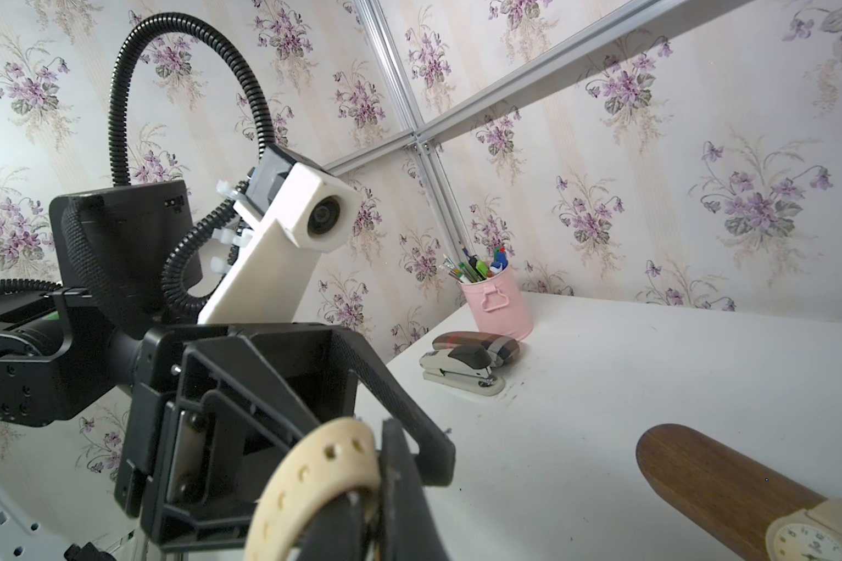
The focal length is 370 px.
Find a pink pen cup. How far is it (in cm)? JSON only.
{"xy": [502, 315], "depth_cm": 61.6}
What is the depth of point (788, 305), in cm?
45.3
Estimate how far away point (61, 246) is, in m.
0.199
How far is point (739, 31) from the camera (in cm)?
41.2
